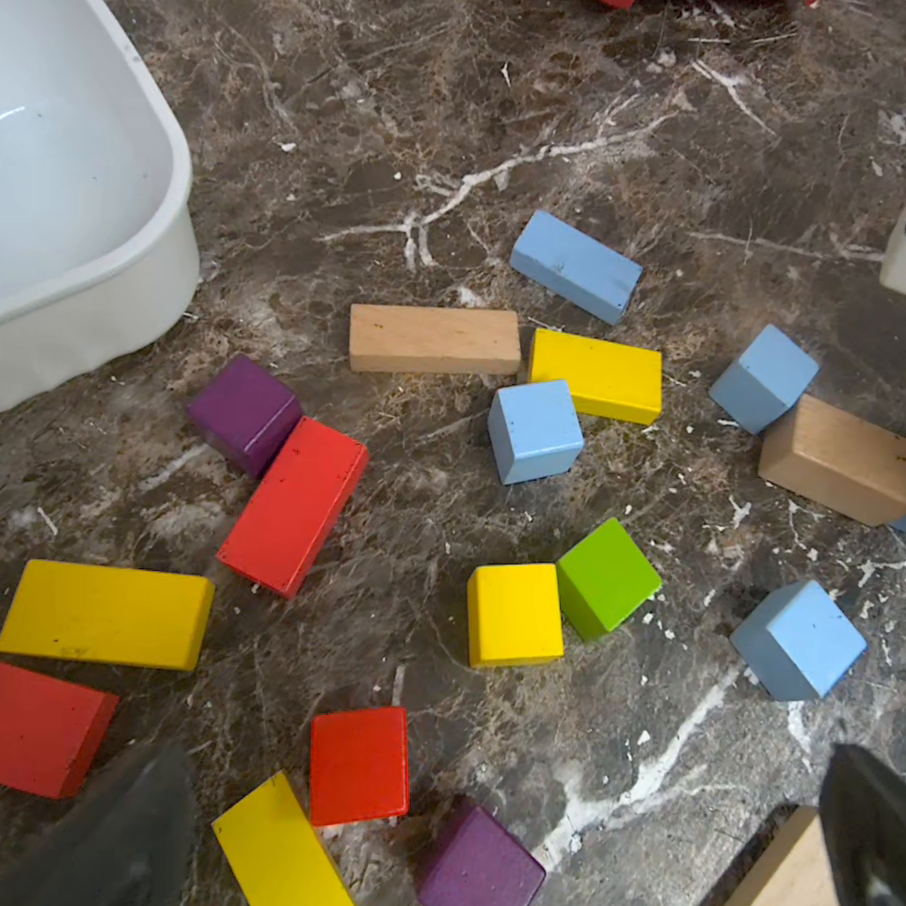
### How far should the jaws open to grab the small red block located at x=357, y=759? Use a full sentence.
The small red block located at x=357, y=759 has a width of 30 millimeters.

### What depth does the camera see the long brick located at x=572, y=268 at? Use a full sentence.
The distance from the camera to the long brick located at x=572, y=268 comes out to 306 millimeters.

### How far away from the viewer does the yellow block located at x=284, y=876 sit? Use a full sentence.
The yellow block located at x=284, y=876 has a depth from the camera of 195 millimeters.

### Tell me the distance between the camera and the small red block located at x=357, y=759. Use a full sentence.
The camera is separated from the small red block located at x=357, y=759 by 197 millimeters.

